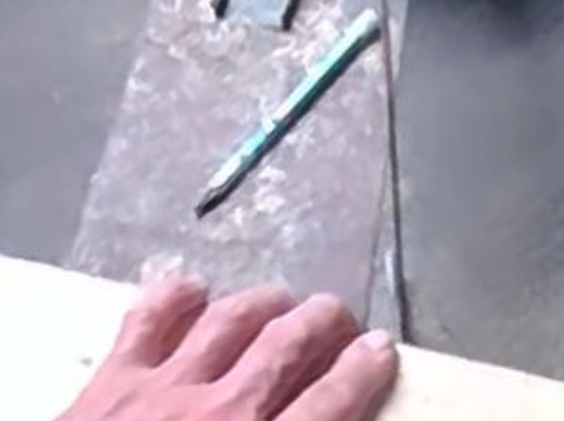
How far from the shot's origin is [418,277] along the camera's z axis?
3.702ft

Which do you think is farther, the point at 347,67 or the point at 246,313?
the point at 347,67

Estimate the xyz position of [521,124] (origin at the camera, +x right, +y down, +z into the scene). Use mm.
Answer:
(236, -84, 1254)

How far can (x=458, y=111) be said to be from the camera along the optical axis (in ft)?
4.084

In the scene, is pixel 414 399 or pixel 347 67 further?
pixel 347 67

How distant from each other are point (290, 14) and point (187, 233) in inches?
6.15

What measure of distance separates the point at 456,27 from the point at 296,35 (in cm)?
68.8

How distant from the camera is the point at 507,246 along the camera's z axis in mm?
1170

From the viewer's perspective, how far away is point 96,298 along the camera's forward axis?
49.6 cm

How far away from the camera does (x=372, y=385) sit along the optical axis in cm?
46.9

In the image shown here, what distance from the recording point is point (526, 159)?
48.39 inches

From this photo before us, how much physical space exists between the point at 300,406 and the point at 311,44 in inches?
9.89

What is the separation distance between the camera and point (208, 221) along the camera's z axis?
1.832 feet

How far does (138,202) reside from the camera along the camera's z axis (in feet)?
1.861

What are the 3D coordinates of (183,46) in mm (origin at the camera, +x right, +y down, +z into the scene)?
(-49, -82, 635)

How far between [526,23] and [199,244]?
0.852 metres

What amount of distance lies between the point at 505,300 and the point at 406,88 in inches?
9.44

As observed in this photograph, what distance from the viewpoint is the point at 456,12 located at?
1.317 metres

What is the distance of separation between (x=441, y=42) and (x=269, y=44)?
2.205 feet

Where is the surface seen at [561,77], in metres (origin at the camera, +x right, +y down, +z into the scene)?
(0.284, -0.135, 1.294)
